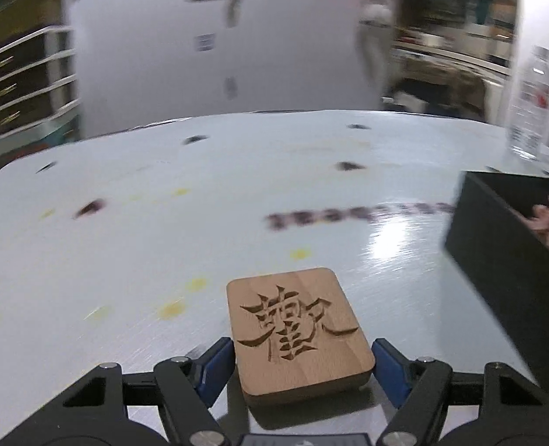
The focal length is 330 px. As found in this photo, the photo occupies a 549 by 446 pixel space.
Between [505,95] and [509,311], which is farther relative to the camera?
[505,95]

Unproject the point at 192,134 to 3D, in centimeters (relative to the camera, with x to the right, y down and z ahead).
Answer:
(-12.3, -13.5, 47.0)

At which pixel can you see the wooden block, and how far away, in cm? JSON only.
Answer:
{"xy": [300, 335], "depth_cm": 13.5}

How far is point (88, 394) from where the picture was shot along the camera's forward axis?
2.90 inches

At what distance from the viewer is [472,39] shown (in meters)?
2.176

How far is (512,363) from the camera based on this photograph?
0.144 metres

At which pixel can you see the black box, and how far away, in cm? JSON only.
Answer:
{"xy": [536, 300], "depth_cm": 13.8}

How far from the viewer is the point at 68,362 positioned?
0.500 ft

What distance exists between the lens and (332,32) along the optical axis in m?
0.989

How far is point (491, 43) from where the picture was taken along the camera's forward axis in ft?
6.129

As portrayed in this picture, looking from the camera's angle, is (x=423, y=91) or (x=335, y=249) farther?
(x=423, y=91)

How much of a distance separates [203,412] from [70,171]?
0.439 metres

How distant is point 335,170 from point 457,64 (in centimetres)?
232.0

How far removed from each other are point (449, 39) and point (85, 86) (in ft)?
9.976

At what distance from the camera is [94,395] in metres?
0.076

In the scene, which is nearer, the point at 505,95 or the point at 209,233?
the point at 209,233

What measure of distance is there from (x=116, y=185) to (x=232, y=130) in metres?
0.199

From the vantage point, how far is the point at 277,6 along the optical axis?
91.6 centimetres

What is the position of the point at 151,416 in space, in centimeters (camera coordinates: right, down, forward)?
(-6.1, 8.9, 12.8)
